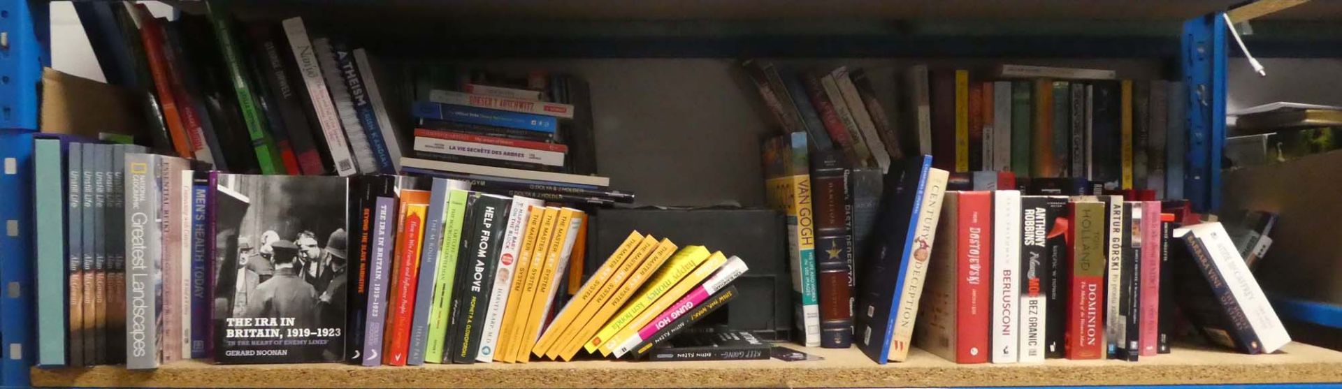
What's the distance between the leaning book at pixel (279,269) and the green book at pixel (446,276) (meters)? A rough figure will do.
0.20 m

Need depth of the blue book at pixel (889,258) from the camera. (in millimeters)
1163 mm

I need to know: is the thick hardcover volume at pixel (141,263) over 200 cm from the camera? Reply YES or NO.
NO

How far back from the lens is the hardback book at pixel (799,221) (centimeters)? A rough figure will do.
122 cm

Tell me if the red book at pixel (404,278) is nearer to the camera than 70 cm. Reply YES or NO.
NO

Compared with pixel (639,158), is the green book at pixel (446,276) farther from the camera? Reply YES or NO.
NO

